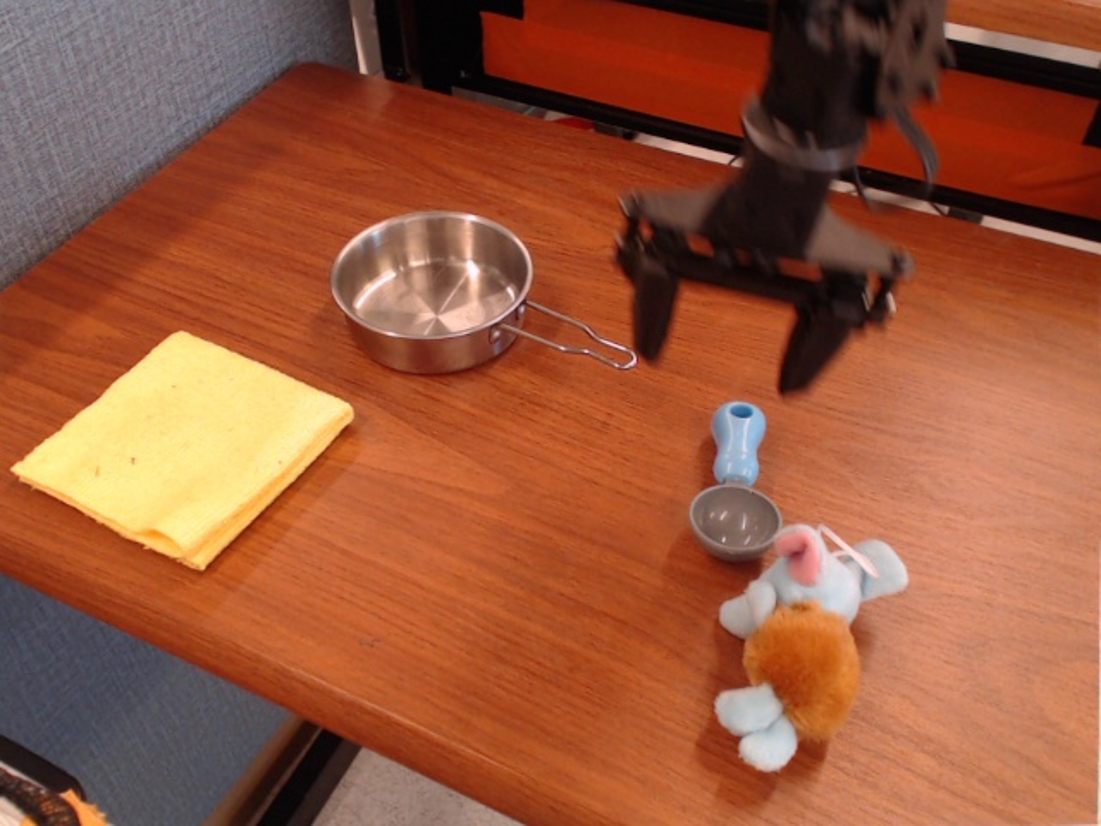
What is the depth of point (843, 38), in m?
0.297
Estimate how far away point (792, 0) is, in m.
0.315
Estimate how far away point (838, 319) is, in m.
0.366
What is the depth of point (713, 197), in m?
0.372
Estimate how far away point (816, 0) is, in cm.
30.9
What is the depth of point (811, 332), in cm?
37.4
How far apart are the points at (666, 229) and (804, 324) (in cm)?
6.5
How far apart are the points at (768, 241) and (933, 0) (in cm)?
9.3
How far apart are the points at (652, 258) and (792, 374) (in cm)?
7.2
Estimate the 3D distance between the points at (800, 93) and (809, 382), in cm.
11.9
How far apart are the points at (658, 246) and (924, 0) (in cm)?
12.3
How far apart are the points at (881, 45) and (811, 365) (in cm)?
12.4
